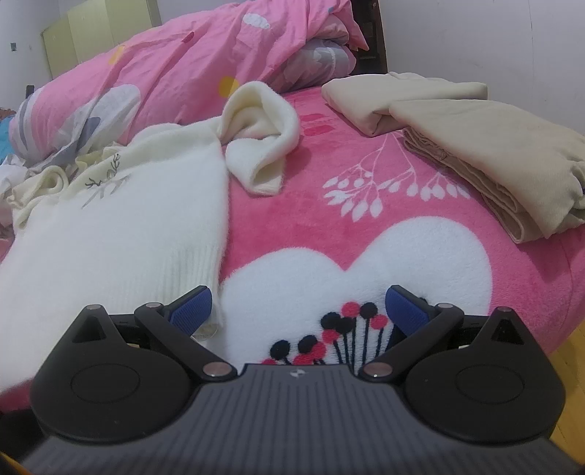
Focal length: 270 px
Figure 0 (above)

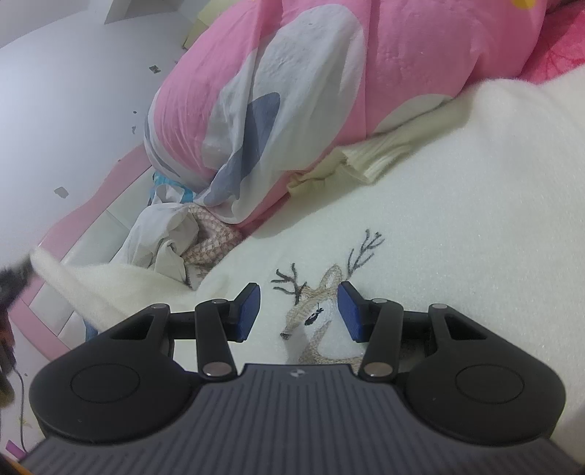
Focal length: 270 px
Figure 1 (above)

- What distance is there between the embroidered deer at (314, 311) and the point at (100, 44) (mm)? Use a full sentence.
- A string stretched from the embroidered deer at (314, 311) to the point at (100, 44) would measure 2454 millimeters.
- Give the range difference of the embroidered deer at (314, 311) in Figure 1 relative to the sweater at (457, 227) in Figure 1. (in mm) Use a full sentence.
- Behind the sweater at (457, 227) in Figure 1, at a greater camera distance, sits the embroidered deer at (314, 311) in Figure 1, by 40 millimeters.
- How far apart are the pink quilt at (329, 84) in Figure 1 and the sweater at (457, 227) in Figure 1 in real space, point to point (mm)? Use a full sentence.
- Between the pink quilt at (329, 84) in Figure 1 and the sweater at (457, 227) in Figure 1, the distance is 151 millimeters.
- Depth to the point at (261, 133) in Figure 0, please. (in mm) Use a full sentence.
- The distance between the lens and the point at (261, 133) in Figure 0 is 385 millimeters.
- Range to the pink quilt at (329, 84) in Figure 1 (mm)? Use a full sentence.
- By my estimate, the pink quilt at (329, 84) in Figure 1 is 200 millimeters from the camera.
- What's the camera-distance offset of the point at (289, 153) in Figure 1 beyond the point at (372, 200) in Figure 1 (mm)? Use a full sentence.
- The point at (289, 153) in Figure 1 is farther from the camera than the point at (372, 200) in Figure 1 by 46 millimeters.
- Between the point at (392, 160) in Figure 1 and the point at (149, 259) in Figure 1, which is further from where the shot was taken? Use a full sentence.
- Seen from the camera, of the point at (149, 259) in Figure 1 and the point at (392, 160) in Figure 1 the further one is the point at (149, 259) in Figure 1.
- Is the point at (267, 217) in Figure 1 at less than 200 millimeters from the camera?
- no
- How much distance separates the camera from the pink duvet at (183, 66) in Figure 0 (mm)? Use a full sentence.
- From the lens, the pink duvet at (183, 66) in Figure 0 is about 468 millimeters away.
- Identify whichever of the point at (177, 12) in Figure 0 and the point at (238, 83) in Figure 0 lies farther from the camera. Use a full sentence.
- Of the point at (177, 12) in Figure 0 and the point at (238, 83) in Figure 0, the more remote from the camera is the point at (177, 12) in Figure 0.
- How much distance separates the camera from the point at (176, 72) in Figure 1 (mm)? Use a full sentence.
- The point at (176, 72) in Figure 1 appears at a camera distance of 314 millimeters.
